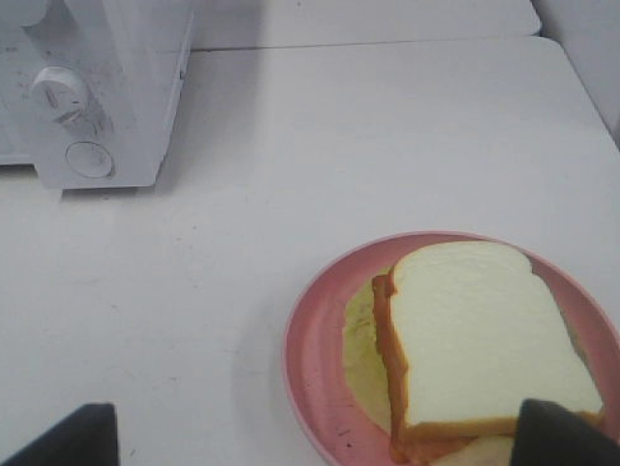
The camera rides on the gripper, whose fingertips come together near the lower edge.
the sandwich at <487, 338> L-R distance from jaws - Right: 0.105 meters.
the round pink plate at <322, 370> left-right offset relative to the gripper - Right: 0.010 meters.
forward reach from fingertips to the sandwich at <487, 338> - 0.230 meters.
